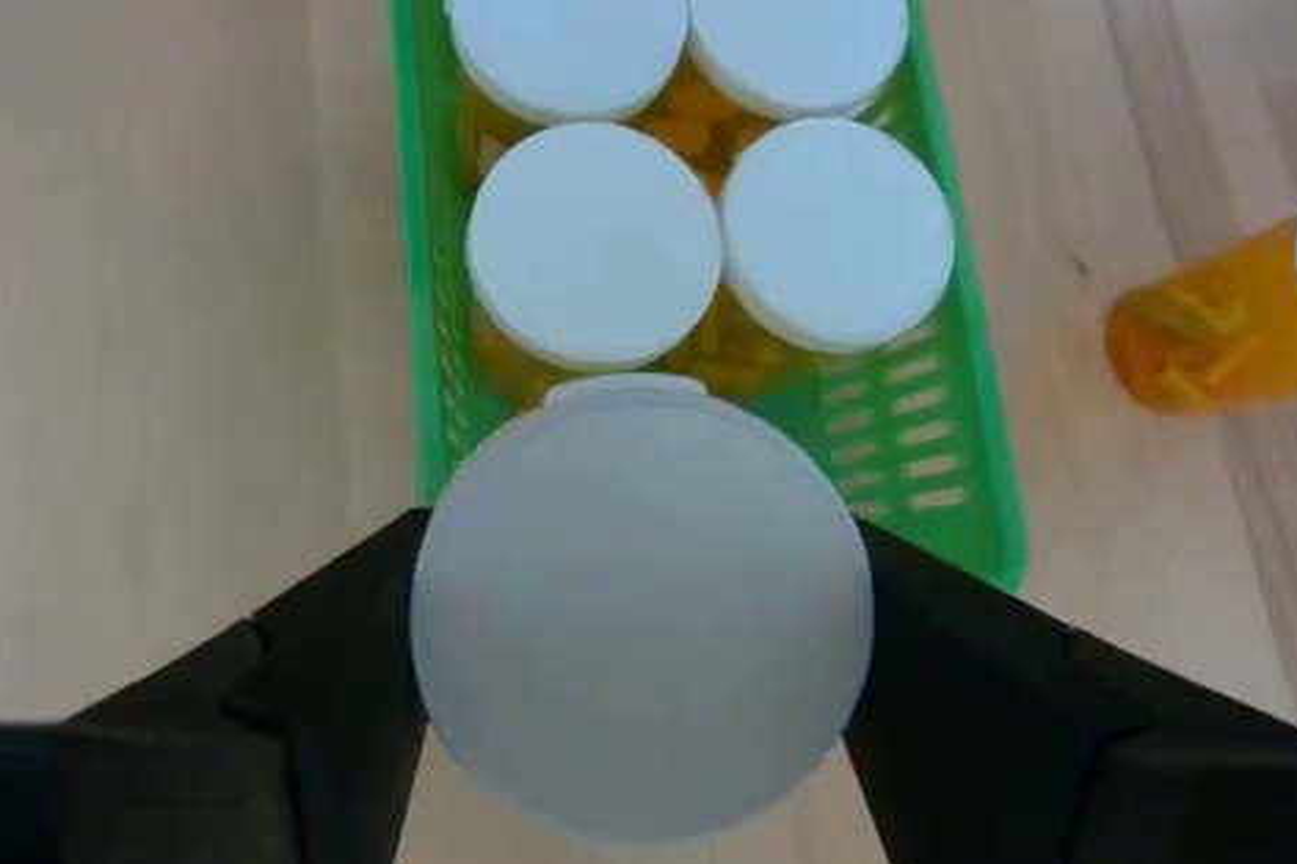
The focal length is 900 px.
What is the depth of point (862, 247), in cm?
16.3
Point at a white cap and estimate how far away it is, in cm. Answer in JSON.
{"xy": [641, 589], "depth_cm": 8.9}
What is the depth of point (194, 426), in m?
0.21
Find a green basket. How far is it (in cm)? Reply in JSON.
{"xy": [892, 412], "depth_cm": 18.7}
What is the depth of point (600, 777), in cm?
9.0
